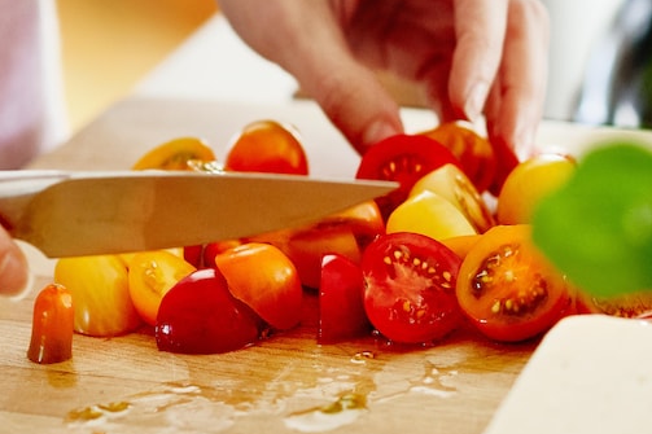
[request] What is the depth value of the yellow cherry tomato half near [178, 156], in cm? Number only.
[reply] 72.1
[request] What is the depth value of point [528, 79], in cm? Number only.
[reply] 73.2
[request] What is the depth value of the halved cherry tomato near [511, 286], in cm? Number only.
[reply] 61.5
